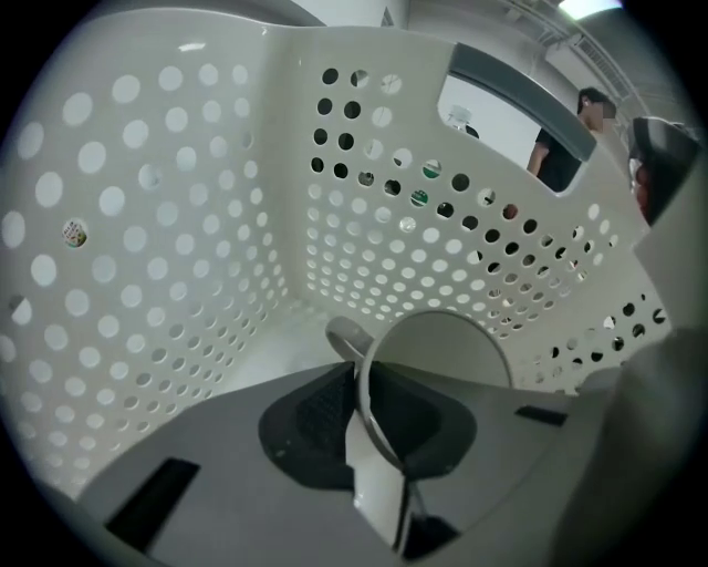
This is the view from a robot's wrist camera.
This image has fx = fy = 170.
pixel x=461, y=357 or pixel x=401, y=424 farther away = pixel x=461, y=357
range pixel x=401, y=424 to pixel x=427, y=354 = 6.9 centimeters
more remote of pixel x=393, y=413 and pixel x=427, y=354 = pixel x=427, y=354
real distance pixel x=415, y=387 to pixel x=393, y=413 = 2.2 centimeters
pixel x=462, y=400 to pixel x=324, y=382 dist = 6.8 centimeters
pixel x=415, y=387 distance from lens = 7.1 centimeters
